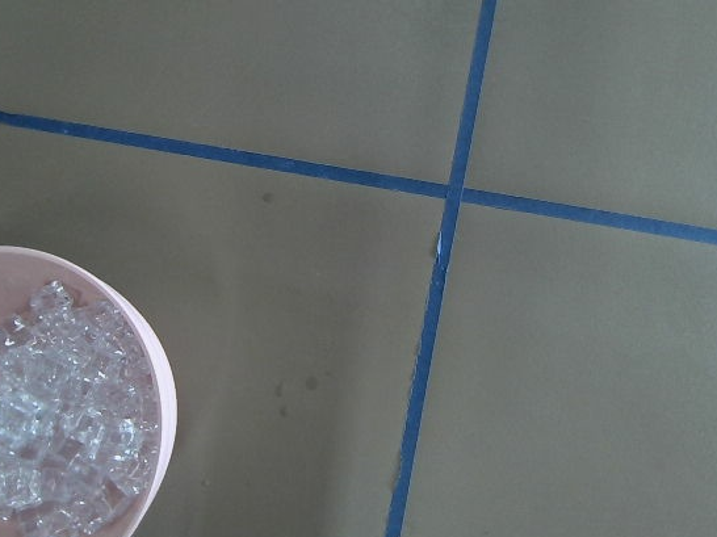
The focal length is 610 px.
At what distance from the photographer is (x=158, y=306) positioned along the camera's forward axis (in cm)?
43.4

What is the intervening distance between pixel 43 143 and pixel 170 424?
0.243 metres

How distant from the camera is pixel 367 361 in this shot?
0.421 meters

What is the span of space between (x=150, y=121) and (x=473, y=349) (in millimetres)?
286

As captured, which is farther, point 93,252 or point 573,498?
point 93,252

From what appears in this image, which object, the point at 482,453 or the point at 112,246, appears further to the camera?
the point at 112,246

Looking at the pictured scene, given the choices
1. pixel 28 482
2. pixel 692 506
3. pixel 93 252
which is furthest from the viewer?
pixel 93 252

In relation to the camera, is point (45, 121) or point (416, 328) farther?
point (45, 121)

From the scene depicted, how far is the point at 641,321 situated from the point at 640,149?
0.390 ft

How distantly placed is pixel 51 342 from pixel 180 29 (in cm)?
24.2

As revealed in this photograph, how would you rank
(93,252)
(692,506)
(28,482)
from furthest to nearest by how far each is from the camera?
1. (93,252)
2. (692,506)
3. (28,482)

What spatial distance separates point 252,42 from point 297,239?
0.496 ft

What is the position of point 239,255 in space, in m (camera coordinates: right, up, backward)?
(-0.085, 0.009, -0.433)

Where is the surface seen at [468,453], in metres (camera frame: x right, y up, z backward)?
(0.074, -0.125, -0.411)

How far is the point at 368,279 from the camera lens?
16.75 inches

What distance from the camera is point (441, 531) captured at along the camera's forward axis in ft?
1.337

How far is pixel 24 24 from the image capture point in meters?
0.461

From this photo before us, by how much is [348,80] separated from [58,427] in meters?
0.301

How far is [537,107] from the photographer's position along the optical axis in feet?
1.401

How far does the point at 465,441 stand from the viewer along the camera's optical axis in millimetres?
411

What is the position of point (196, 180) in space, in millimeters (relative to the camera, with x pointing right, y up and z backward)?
(-118, 64, -440)

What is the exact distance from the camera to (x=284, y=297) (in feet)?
1.406

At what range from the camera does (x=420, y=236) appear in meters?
0.425
